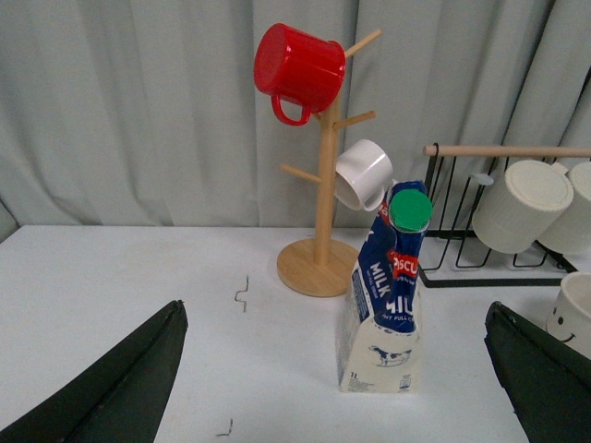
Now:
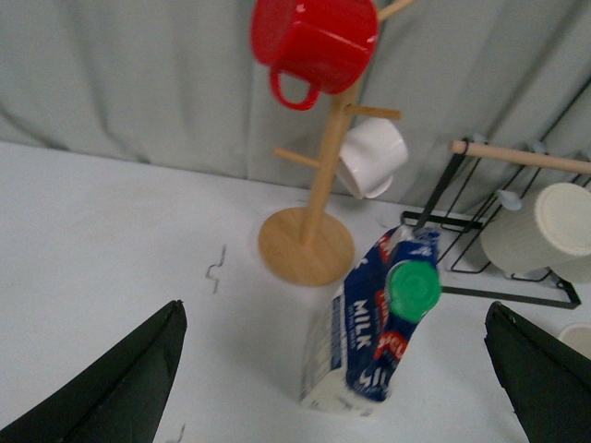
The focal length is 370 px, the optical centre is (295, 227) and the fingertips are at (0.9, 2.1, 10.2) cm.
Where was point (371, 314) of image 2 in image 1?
[385, 270]
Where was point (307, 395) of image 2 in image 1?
[345, 371]
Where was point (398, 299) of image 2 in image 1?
[399, 218]
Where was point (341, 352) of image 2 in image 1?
[366, 305]
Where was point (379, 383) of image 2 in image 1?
[404, 310]
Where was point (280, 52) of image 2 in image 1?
[277, 80]
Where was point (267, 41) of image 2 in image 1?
[267, 73]
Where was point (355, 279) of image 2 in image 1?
[368, 250]
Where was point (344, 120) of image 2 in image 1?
[334, 135]
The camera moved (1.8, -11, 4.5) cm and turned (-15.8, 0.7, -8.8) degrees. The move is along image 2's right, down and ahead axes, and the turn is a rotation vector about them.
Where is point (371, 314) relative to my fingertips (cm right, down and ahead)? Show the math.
In image 1: (385, 270)
Lens distortion: small
With the camera's turn undone = (385, 270) rotated by (15.8, -0.7, 8.8) degrees = (381, 181)
Parallax in y = 181 − 314 = -133 px
Pixels from centre = 181 − 227 = -46 px
Depth = (focal length × move down − pixels from centre × move ahead) ÷ parallax = (370 × (-11) − (-46) × 4.5) ÷ (-133) = (-4070 − (-207)) ÷ (-133) = -3863 ÷ (-133) = 29.0 cm
Right of the camera = (x − centre x) × depth ÷ focal length = (371 − 295) × 29.0 ÷ 370 = 6.0 cm
Down from the camera = (y − centre y) × depth ÷ focal length = (314 − 227) × 29.0 ÷ 370 = 6.8 cm
Offset = (right, down, depth) − fingertips = (6.0, 6.8, 29.0) − (0.9, 2.1, 10.2) = (5.1, 4.7, 18.8) cm
Would closing now pinch that exact spot? no
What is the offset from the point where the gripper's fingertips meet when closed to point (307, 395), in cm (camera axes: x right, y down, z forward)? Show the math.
In image 1: (345, 371)
Lens distortion: small
With the camera's turn undone = (345, 371) rotated by (15.8, -0.7, 8.8) degrees = (324, 268)
Parallax in y = 268 − 395 = -127 px
Pixels from centre = 268 − 227 = 41 px
Depth = (focal length × move down − pixels from centre × move ahead) ÷ parallax = (370 × (-11) − 41 × 4.5) ÷ (-127) = (-4070 − 184.5) ÷ (-127) = -4254.5 ÷ (-127) = 33.5 cm
Right of the camera ≈ 1.0 cm
Down from the camera ≈ 15.4 cm
Offset = (right, down, depth) − fingertips = (1.0, 15.4, 33.5) − (0.9, 2.1, 10.2) = (0.1, 13.3, 23.3) cm
Would closing now pinch that exact spot? no
